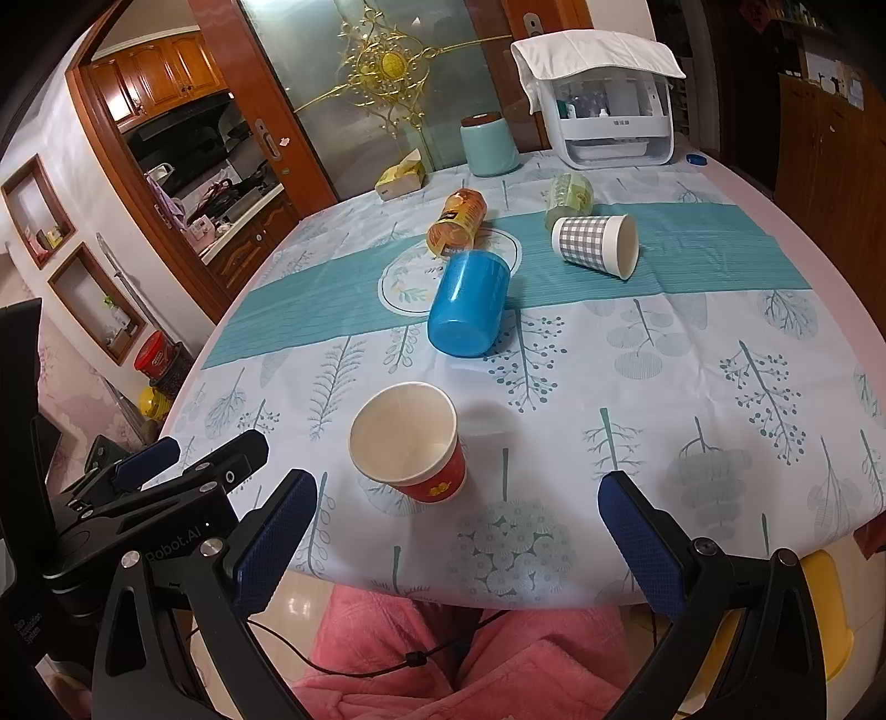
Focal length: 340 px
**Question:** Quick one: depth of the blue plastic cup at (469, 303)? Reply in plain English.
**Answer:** The blue plastic cup at (469, 303) lies at roughly 0.312 meters from the camera.

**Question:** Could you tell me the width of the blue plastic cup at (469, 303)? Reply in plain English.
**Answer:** Measured across, the blue plastic cup at (469, 303) comes to 0.067 meters.

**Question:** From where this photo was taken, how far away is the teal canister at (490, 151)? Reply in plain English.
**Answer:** The image puts the teal canister at (490, 151) at a depth of 0.612 meters.

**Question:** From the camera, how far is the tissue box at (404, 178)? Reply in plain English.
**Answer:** The estimated depth of the tissue box at (404, 178) from the camera is 0.702 meters.

